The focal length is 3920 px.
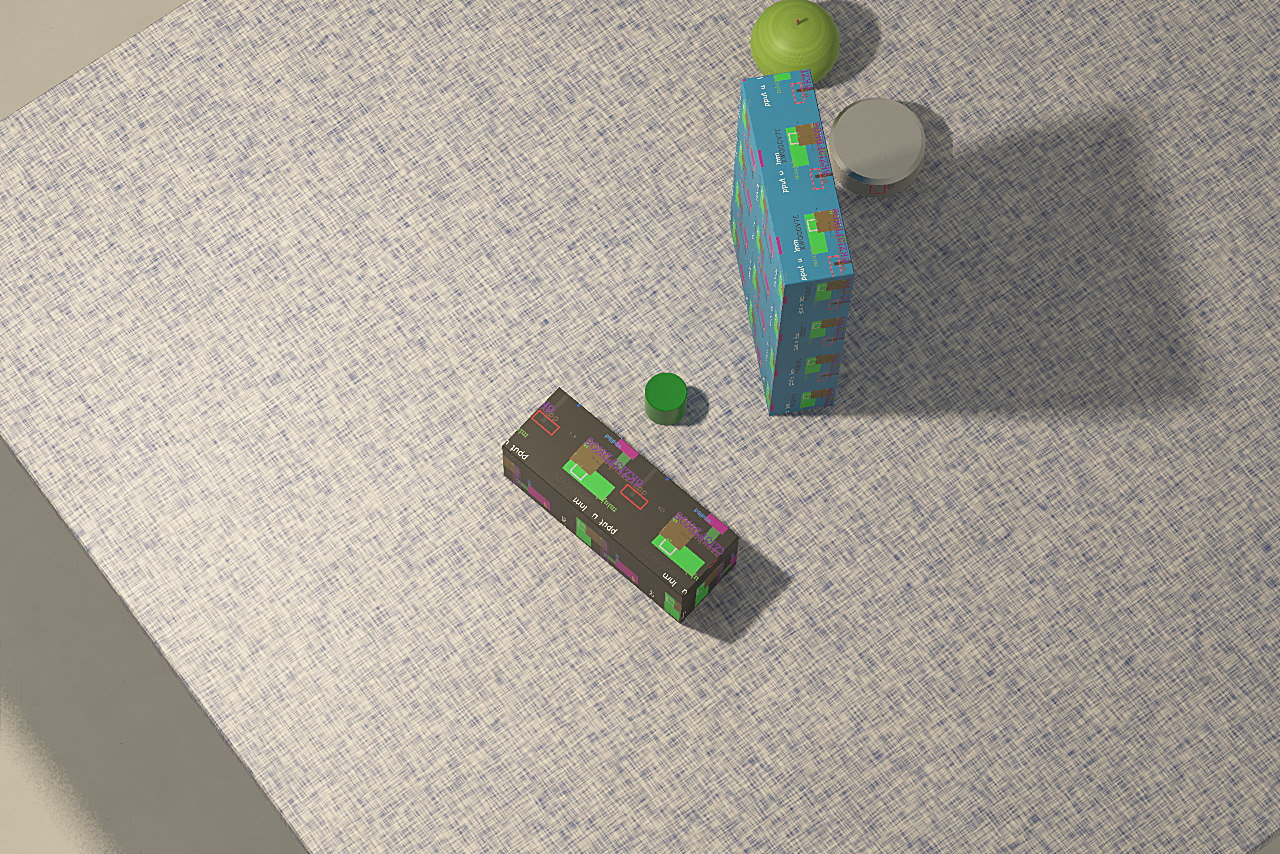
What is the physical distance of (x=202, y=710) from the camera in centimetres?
328.4

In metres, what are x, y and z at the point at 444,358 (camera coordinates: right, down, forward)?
(-0.169, -0.059, 3.387)

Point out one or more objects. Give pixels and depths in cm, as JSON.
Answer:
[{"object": "box", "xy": [620, 505], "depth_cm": 326.4}, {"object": "can", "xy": [876, 147], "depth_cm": 342.7}]

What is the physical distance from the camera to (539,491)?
10.846 ft

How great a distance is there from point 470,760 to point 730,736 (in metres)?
0.218

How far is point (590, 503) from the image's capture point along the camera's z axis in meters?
3.265

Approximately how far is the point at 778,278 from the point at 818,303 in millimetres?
41

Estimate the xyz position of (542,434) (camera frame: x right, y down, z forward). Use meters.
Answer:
(-0.082, 0.006, 3.286)

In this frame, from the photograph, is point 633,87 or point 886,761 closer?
point 886,761

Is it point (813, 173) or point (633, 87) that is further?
point (633, 87)

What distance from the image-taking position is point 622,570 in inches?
130.11

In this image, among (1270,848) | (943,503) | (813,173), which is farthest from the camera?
(1270,848)

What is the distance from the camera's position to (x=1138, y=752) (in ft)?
10.716

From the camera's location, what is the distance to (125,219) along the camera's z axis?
3.431m

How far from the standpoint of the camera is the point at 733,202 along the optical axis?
132.95 inches

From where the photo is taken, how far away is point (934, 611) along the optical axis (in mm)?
3309

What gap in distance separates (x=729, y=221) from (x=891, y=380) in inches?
8.04

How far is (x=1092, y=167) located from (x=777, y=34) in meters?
0.304
